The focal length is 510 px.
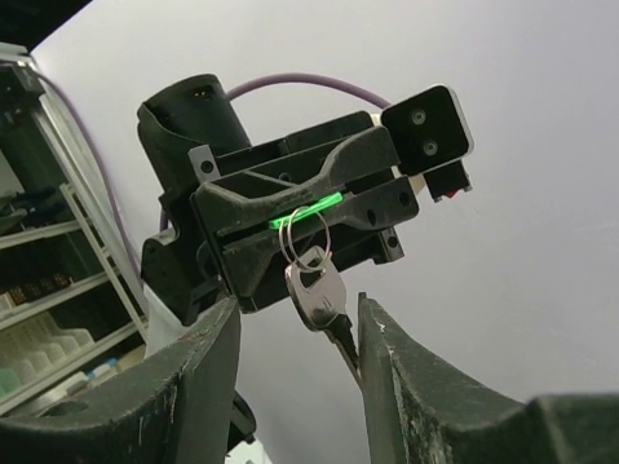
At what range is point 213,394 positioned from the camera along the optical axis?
111mm

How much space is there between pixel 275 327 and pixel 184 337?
0.656 m

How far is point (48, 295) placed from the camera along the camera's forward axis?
2419 millimetres

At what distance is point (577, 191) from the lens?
0.587 metres

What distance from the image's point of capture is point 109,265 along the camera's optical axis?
2.660m

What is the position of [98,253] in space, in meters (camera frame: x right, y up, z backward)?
(-1.095, -0.115, -2.647)

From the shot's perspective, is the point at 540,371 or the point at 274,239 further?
the point at 540,371

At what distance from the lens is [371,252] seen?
0.270 m

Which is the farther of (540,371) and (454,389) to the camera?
(540,371)

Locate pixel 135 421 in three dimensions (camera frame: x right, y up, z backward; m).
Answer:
(-0.023, -0.025, -0.067)

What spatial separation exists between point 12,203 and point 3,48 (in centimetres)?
219.7

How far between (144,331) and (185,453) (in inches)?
109.77

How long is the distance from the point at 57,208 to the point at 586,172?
9.141 ft

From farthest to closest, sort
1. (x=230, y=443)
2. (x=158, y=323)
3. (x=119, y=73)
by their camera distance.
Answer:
(x=119, y=73)
(x=230, y=443)
(x=158, y=323)

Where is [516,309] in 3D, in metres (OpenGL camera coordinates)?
(0.263, -0.099, -0.638)

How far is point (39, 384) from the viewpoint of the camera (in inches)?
83.62

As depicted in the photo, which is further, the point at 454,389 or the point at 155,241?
the point at 155,241

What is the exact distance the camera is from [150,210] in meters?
0.785

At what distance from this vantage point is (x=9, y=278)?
233.0 centimetres

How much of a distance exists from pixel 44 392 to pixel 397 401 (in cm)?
244.7

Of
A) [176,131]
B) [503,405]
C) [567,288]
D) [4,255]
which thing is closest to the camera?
[503,405]

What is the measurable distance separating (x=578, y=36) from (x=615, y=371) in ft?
1.315

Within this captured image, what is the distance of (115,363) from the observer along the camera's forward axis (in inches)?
98.98
